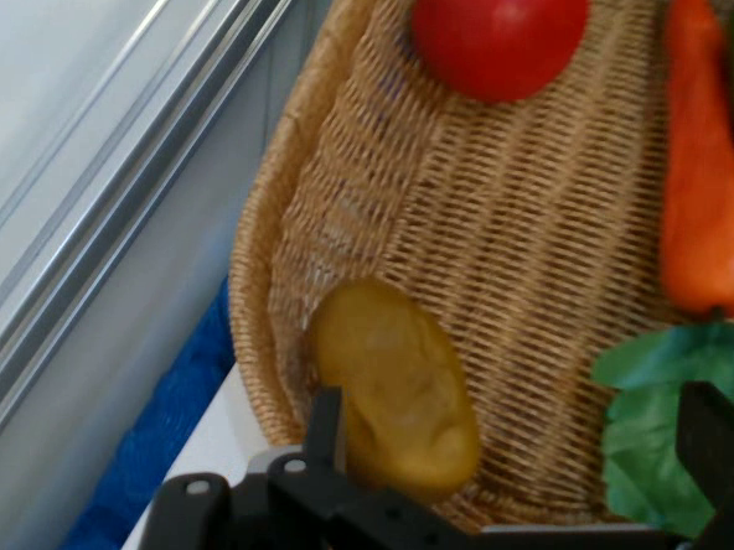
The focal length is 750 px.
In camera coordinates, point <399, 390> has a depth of 27.4 cm.
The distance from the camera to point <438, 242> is 35.4 cm.
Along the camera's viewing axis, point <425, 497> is 27.1 cm out.
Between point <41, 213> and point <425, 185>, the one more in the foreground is point <425, 185>.
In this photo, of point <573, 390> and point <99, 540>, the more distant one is point <99, 540>.
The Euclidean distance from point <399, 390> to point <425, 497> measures 3.9 cm.
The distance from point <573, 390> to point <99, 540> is 38.6 cm.
